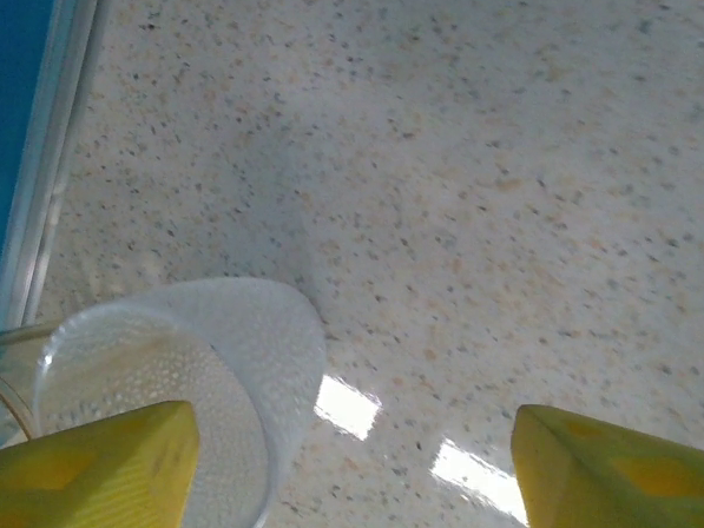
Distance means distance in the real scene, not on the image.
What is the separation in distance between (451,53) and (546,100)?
0.116ft

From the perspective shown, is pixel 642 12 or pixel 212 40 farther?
pixel 212 40

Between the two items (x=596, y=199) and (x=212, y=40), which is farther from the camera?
(x=212, y=40)

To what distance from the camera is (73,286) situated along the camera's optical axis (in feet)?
0.704

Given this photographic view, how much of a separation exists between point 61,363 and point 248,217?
84mm

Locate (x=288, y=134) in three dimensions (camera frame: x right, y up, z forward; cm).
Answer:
(-2.4, 4.9, 17.4)

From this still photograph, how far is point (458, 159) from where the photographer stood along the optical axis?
0.160m

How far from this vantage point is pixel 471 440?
17.9 cm

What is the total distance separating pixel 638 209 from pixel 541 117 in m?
0.043

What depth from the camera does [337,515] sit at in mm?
201

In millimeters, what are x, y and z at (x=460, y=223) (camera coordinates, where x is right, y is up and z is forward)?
(39, 15, 164)

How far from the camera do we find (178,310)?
11.3 centimetres

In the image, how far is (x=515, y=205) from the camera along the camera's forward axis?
6.24 inches

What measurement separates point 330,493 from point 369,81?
0.170m

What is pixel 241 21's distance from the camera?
17.0 centimetres

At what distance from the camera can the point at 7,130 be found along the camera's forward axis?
21.7 centimetres

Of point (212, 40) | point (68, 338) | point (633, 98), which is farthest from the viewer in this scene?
point (212, 40)
